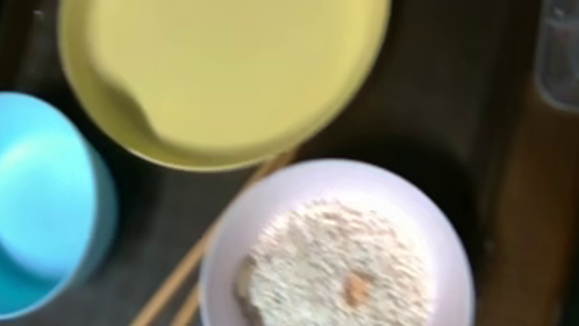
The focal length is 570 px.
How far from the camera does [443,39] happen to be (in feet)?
1.017

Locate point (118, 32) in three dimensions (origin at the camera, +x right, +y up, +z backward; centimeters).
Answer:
(-10.3, 7.8, -34.3)

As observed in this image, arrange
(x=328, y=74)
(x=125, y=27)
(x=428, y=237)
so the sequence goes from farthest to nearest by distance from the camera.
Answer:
(x=125, y=27), (x=328, y=74), (x=428, y=237)

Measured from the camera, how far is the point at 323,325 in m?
0.279

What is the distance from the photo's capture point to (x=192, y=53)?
0.332 m

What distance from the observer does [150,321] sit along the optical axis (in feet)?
1.022

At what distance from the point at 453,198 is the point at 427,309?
5.8 cm

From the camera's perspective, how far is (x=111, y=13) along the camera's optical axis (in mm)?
346

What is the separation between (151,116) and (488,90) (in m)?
0.184

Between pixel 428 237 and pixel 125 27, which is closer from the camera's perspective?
pixel 428 237

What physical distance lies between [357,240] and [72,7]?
214mm

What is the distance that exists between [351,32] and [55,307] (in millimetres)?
231

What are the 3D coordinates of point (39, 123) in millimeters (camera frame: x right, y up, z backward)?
(-141, 22, -315)

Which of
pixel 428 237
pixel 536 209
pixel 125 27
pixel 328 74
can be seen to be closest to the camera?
pixel 428 237

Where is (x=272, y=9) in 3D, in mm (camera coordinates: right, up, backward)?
(-10, 85, -327)

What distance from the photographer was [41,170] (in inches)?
13.29

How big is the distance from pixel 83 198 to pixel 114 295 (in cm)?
6.0

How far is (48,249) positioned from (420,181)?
0.715ft

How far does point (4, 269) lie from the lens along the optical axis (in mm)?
328

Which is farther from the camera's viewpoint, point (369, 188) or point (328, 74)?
point (328, 74)

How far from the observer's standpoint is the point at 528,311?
0.279 metres

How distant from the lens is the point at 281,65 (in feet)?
1.050

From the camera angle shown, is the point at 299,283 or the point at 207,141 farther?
the point at 207,141
